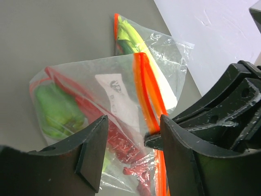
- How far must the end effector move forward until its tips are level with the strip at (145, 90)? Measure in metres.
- 0.028 m
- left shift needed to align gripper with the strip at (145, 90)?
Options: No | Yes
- No
